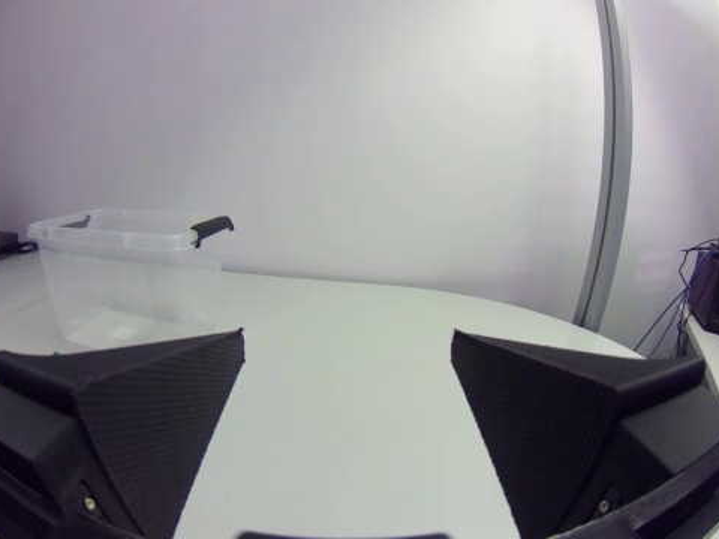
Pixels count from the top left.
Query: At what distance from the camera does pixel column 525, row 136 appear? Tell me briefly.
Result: The distance from the camera to pixel column 525, row 136 is 29.2 in.
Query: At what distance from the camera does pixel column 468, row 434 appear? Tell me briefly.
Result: The distance from the camera to pixel column 468, row 434 is 12.7 in.
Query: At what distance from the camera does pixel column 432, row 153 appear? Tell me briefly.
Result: The distance from the camera to pixel column 432, row 153 is 29.5 in.
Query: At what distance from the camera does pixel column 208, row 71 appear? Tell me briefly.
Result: The distance from the camera to pixel column 208, row 71 is 26.2 in.
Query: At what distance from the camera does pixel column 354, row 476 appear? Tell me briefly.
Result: The distance from the camera to pixel column 354, row 476 is 10.4 in.
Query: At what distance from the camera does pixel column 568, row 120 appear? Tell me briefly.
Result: The distance from the camera to pixel column 568, row 120 is 28.6 in.
